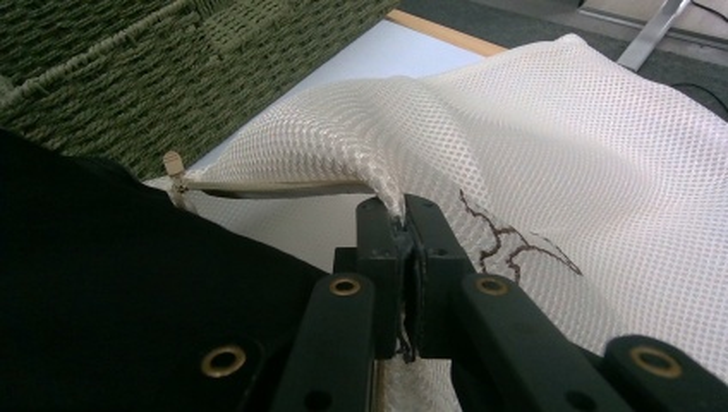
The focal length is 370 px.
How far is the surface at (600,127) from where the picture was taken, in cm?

29.2

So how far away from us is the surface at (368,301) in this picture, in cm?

6.8

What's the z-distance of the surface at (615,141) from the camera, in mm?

284

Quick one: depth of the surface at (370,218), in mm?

106

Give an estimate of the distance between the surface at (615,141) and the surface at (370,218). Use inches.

10.5

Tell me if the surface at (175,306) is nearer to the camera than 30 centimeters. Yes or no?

yes

